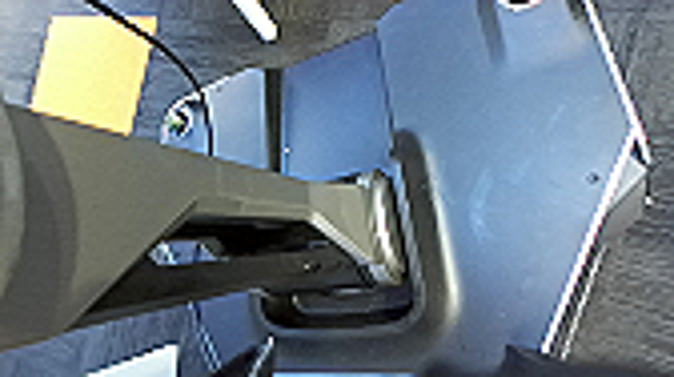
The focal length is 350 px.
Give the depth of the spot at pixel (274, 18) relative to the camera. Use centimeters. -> ~90.4 centimeters
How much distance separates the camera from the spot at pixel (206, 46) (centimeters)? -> ~100.6 centimeters
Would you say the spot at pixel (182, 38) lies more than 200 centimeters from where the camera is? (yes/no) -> no
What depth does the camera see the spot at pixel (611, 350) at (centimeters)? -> ~51.3 centimeters
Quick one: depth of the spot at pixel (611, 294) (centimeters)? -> ~52.0 centimeters
